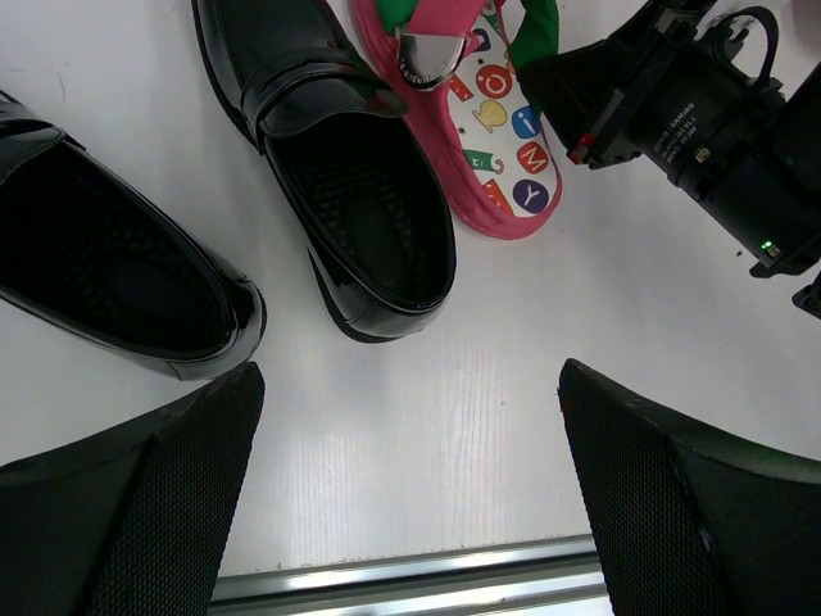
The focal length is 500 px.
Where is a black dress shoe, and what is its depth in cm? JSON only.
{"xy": [95, 262], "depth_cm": 27.5}
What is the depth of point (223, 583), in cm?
30.6
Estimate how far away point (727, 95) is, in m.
0.242
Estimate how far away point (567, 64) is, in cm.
30.9
